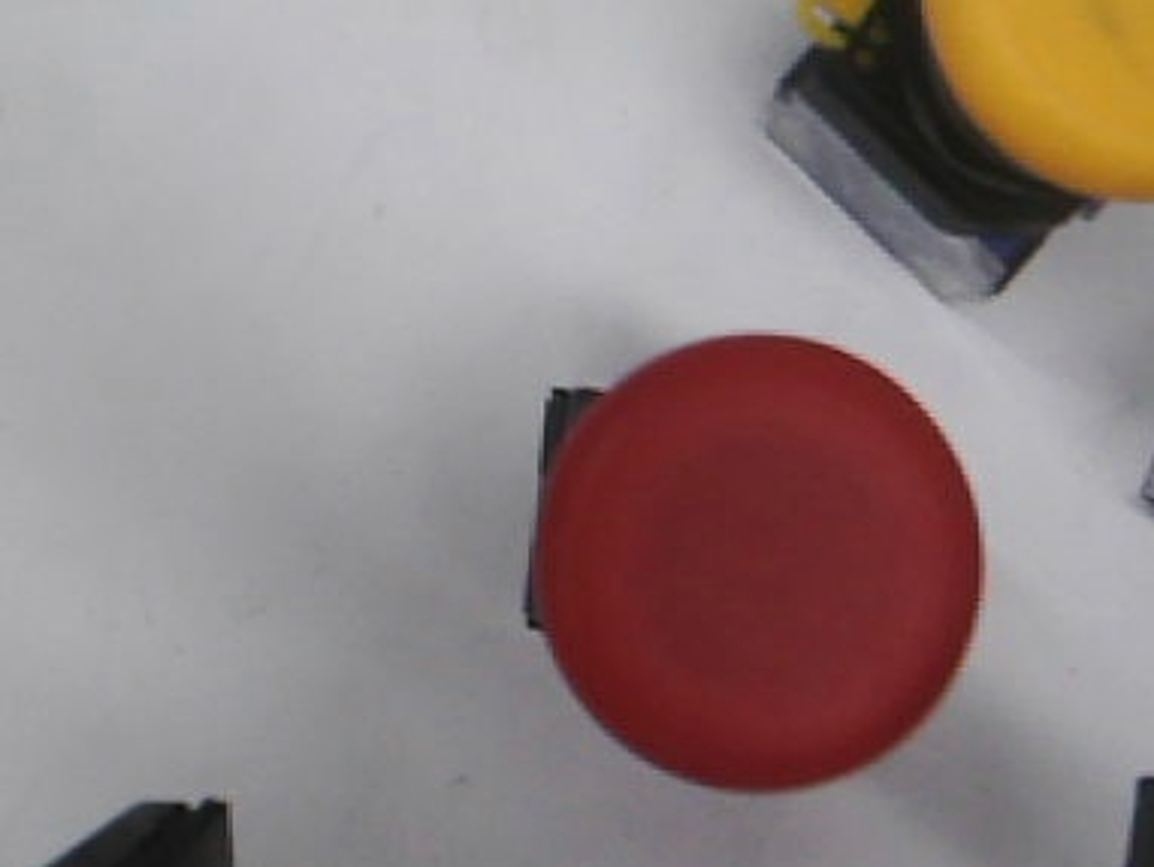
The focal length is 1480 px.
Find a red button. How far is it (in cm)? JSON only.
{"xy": [759, 527], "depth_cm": 12.3}
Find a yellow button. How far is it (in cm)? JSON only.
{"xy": [1137, 43], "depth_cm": 12.5}
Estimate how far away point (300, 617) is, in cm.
19.3
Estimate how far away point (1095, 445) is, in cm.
20.4
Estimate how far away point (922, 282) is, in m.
0.20
